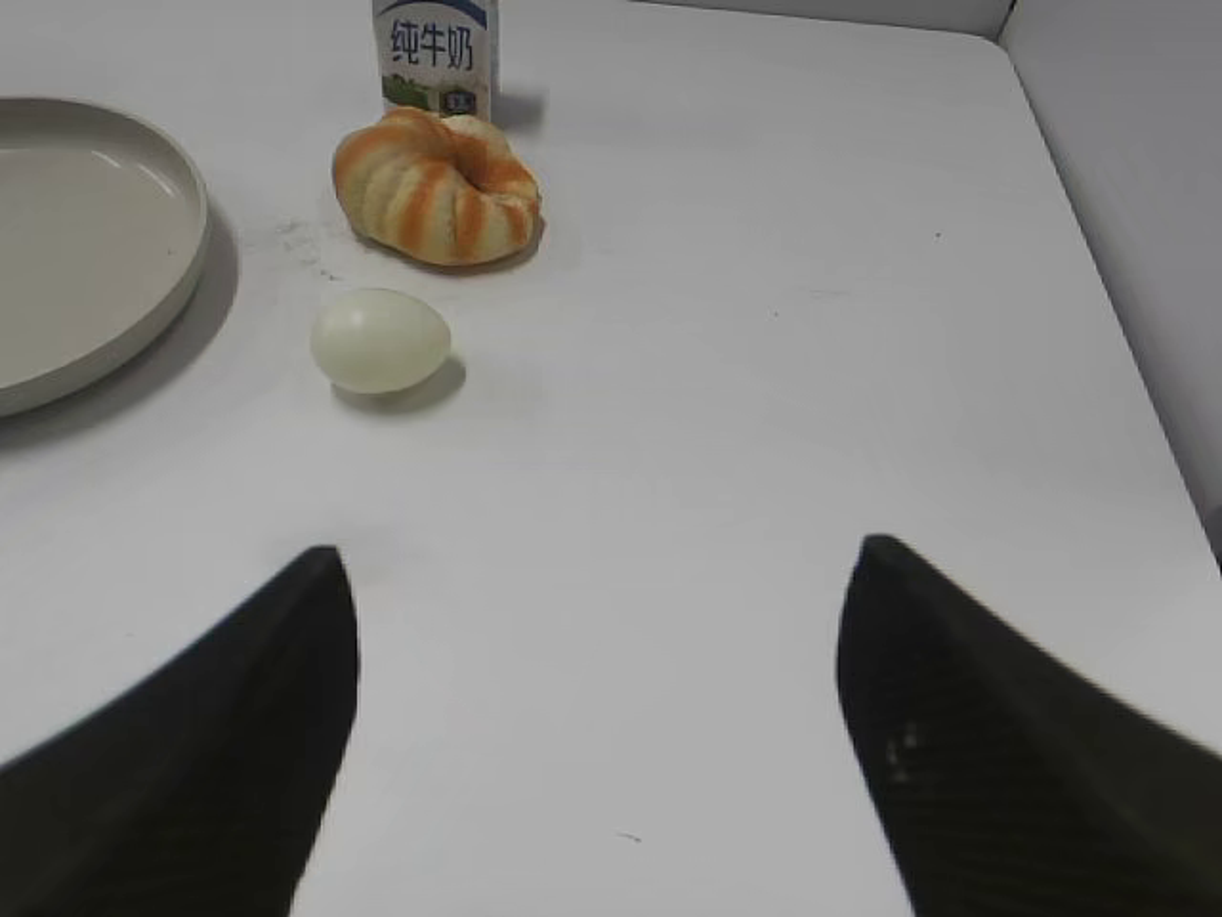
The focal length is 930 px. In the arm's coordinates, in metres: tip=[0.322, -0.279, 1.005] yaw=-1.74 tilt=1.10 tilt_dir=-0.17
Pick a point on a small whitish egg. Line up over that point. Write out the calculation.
Small whitish egg: pixel (384, 342)
Where the gripper would land: below the picture
Gap right in the picture ≈ -0.087 m
Gap up in the picture ≈ 0.220 m
Picture right, in the arm's axes = (cos(yaw), sin(yaw)) = (cos(-1.74), sin(-1.74)) = (-0.168, -0.986)
Picture up, in the arm's axes = (-sin(yaw), cos(yaw)) = (0.986, -0.168)
Move = gap right × picture right + gap up × picture up = -0.087 × (-0.168, -0.986) + 0.220 × (0.986, -0.168) = (0.232, 0.049) m
New position = tip + move = (0.322, -0.279) + (0.232, 0.049) = (0.554, -0.230) m
Length of the move = √(0.232² + 0.049²) = 0.237 m
Lined up before moving (within 0.02 m)? 0.237 ≥ 0.02, so no
